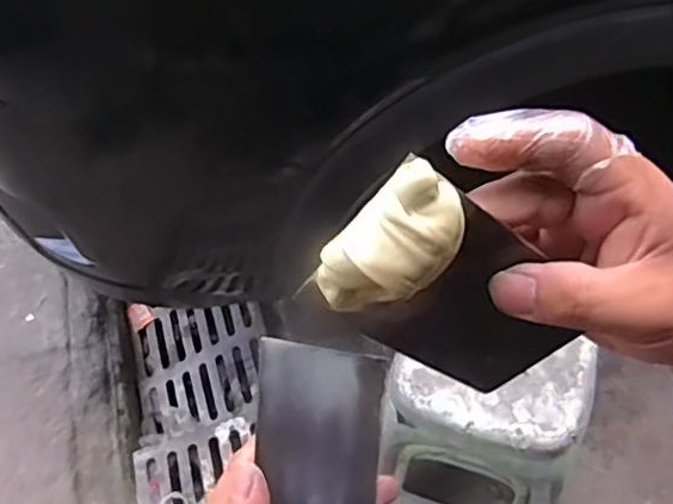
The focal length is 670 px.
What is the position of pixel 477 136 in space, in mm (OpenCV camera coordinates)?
(49, -40, 234)

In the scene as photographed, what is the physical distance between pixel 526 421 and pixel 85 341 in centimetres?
116.8

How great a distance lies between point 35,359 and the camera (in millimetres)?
1642

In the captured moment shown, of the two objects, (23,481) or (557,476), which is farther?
(23,481)

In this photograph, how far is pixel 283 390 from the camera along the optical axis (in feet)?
1.07

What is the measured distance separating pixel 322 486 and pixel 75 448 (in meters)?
1.36

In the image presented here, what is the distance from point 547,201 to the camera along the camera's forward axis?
0.26m

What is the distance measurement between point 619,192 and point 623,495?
4.437 feet

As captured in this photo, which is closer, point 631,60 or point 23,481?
point 631,60

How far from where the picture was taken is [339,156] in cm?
105.9

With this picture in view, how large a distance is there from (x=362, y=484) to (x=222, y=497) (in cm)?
7.6

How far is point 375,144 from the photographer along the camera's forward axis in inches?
41.11

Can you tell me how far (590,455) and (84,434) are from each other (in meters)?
1.15

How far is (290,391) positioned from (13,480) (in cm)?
138.7

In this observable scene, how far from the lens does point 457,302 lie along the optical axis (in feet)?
0.88

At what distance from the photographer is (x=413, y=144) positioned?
3.394 feet

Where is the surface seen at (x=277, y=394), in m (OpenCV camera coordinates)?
(-0.029, 0.071, 0.324)

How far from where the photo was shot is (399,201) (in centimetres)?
21.6

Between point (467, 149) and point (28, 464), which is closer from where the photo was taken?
point (467, 149)

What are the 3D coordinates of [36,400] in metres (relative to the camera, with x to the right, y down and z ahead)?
(-0.727, 0.362, 1.583)

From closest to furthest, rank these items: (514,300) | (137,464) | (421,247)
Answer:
(421,247) → (514,300) → (137,464)

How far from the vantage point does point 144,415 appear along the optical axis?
1698 mm

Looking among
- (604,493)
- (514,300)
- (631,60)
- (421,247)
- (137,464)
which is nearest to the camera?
(421,247)
